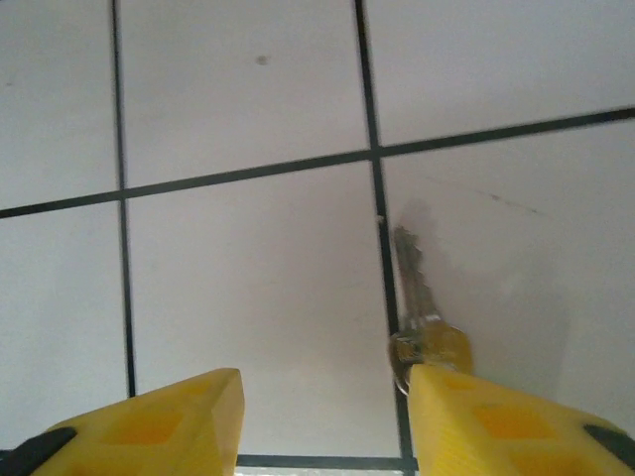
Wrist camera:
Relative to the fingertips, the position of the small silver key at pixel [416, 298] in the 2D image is higher.
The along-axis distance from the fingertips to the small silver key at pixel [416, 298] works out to 0.036 meters.
